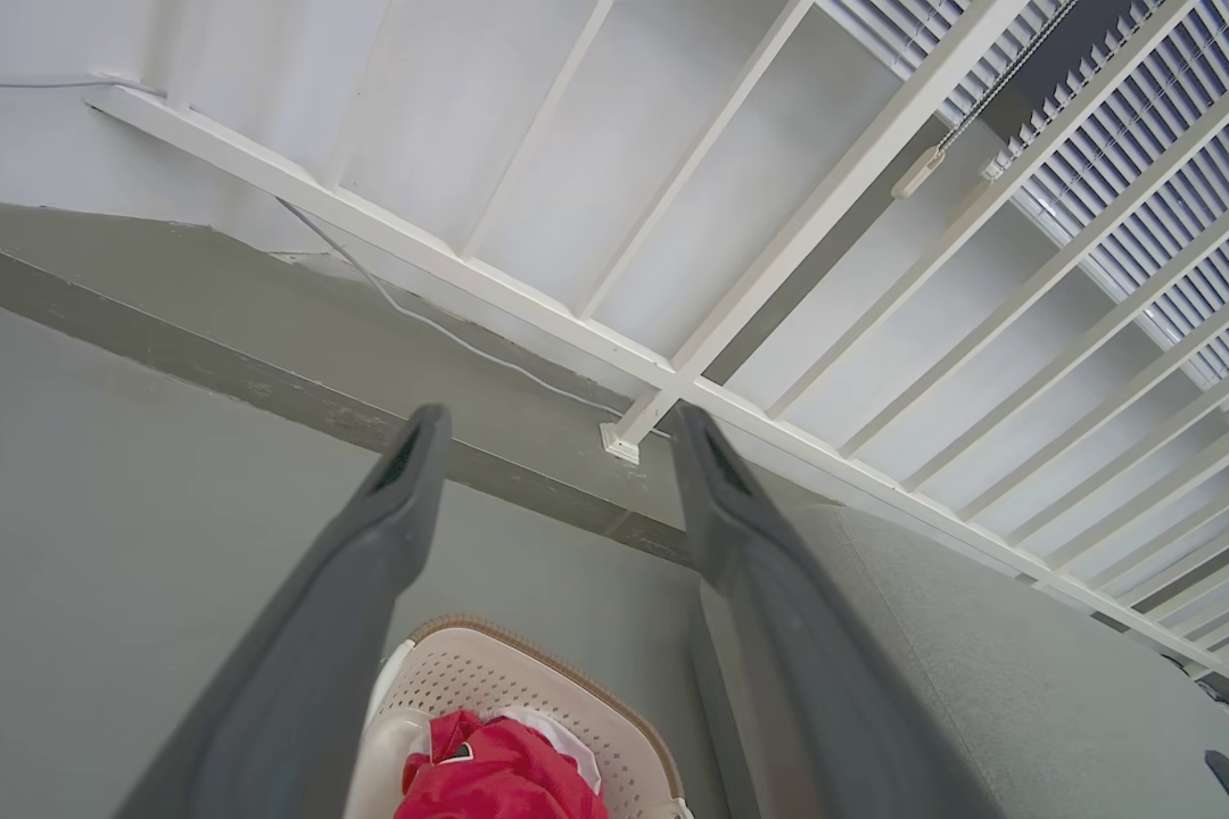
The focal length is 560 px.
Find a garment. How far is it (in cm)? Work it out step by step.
Position in the image: (492, 775)
Endpoints: (405, 764), (576, 764)
Size in pixels = 576 - 405 = 171 px
Real size: about 15.0 cm
Distance from the camera = focal length * real size / size in pixels = 560 * 15.0 / 171 = 49.1 cm
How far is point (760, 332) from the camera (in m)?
1.083
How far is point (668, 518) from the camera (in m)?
0.920
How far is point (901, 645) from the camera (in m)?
0.529
